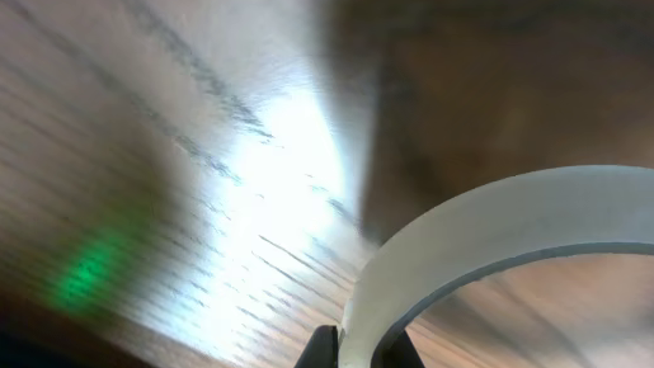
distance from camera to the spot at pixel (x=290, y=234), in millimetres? 109
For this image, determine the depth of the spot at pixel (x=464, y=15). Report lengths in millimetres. 73
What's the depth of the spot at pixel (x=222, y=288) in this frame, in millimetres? 125
